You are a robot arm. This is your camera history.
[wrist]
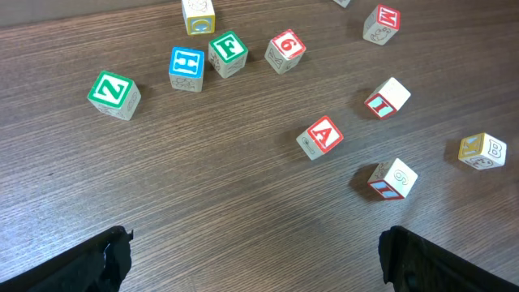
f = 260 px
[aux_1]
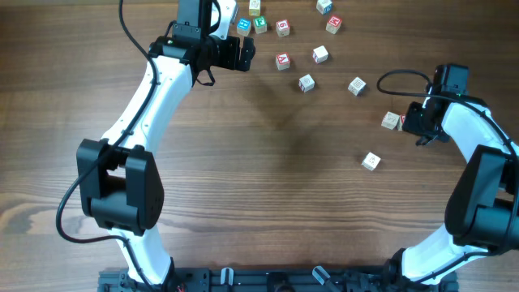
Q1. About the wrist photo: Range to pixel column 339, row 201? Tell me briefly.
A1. Close to 0.273 m.

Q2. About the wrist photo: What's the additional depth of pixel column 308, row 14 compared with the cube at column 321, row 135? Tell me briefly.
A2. Roughly 0.074 m farther from the camera.

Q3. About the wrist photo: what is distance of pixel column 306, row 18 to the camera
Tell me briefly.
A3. I'd estimate 0.327 m.

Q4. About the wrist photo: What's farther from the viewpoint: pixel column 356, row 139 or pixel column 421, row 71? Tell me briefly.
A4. Pixel column 421, row 71 is further.

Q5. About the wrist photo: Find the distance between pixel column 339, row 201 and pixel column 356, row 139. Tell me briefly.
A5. They're about 0.073 m apart.

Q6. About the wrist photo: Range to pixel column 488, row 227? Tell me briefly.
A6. That's 0.300 m.

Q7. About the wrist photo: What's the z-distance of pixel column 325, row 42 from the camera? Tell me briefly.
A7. That's 0.322 m.

